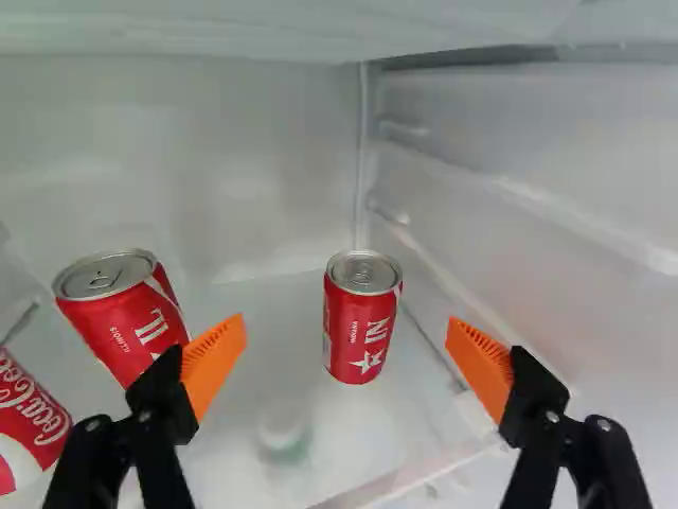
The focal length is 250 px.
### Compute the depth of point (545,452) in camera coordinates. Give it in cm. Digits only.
8.8

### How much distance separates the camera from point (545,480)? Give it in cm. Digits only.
7.9

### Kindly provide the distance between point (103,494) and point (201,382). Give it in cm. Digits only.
4.9

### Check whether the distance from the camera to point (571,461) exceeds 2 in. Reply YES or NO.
YES

